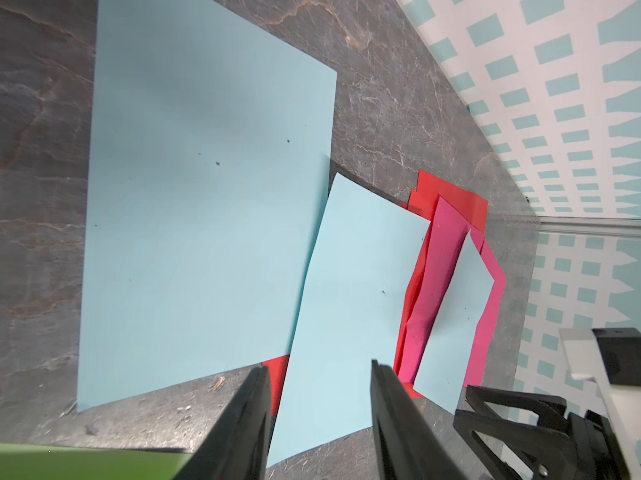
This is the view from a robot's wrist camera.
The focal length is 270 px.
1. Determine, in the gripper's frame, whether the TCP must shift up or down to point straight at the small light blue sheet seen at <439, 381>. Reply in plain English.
It's down in the gripper's frame.
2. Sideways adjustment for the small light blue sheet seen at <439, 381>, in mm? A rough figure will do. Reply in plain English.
Roughly 168 millimetres right.
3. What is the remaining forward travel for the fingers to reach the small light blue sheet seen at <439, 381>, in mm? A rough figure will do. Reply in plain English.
179 millimetres forward.
